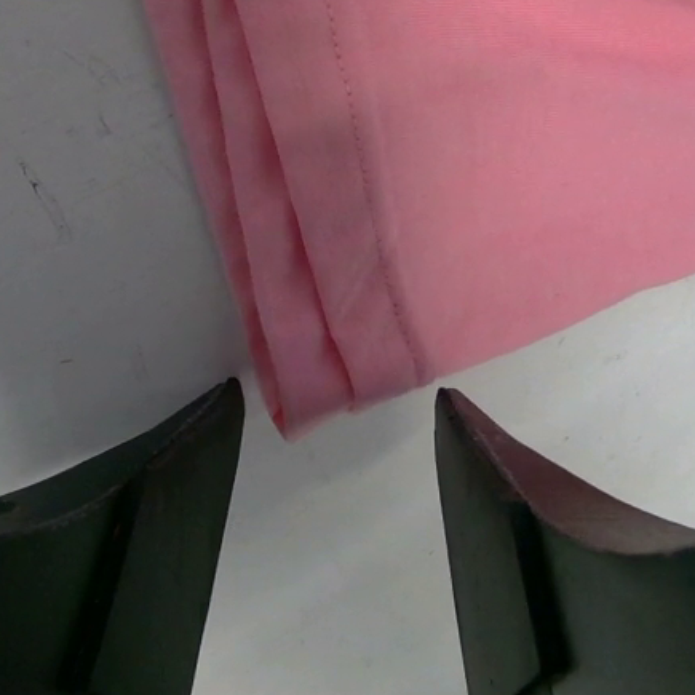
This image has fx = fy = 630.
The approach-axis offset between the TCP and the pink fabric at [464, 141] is 5 centimetres.
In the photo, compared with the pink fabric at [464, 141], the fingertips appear lower.
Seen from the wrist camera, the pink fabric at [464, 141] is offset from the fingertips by 3 centimetres right.
